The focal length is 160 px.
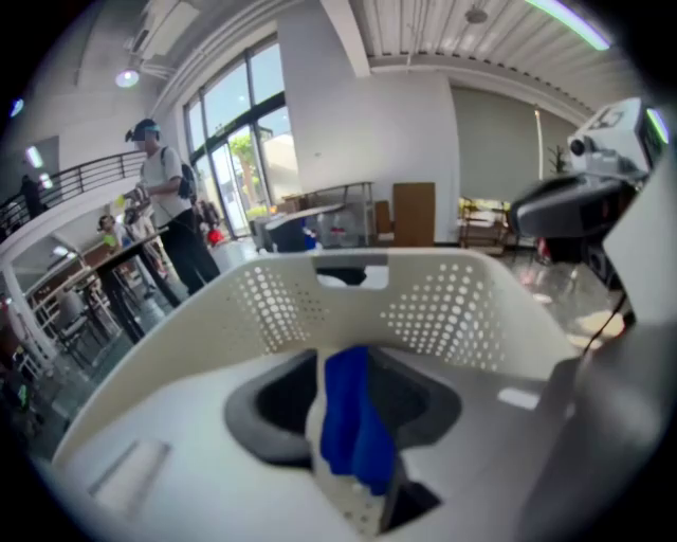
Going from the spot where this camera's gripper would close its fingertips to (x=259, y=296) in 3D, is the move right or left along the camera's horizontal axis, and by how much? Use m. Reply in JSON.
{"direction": "left", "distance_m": 0.106}

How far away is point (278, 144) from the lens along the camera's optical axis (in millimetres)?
2366

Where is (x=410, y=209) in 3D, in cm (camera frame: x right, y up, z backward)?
(101.8, 91.1, -209.9)

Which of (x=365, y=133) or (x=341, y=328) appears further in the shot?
(x=365, y=133)

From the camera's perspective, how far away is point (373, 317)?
6.60 inches

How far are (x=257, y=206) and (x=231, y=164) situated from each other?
1193 mm

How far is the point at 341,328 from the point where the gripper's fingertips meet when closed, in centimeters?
8.0

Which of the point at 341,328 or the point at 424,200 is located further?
the point at 424,200

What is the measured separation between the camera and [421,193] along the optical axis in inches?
77.05

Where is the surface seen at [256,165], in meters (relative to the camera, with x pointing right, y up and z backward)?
(-1.608, 2.053, -2.525)

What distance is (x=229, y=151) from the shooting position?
2554 mm

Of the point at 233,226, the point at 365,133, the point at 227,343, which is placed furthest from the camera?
the point at 233,226

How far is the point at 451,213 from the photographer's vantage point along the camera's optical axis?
6.554ft

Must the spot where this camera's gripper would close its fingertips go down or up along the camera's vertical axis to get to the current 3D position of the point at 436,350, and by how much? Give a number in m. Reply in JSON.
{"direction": "down", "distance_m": 0.041}

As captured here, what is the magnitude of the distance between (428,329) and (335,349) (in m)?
0.124

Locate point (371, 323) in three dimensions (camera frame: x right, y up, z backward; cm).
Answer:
(3.5, -5.8, -17.2)

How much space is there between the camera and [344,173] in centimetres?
213.6

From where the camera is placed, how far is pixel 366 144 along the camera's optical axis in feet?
6.080

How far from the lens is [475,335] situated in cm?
11.3

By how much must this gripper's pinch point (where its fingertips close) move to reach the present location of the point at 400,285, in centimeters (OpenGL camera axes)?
(4.8, 4.1, -3.3)

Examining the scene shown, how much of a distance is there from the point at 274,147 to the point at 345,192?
192.1cm

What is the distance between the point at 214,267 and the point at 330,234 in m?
1.405

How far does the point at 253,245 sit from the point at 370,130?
284.3 centimetres

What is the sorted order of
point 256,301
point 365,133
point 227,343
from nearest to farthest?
point 227,343 → point 256,301 → point 365,133

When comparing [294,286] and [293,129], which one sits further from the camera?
[293,129]

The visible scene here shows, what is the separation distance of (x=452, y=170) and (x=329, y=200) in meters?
1.848

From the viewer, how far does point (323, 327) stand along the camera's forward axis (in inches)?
7.70
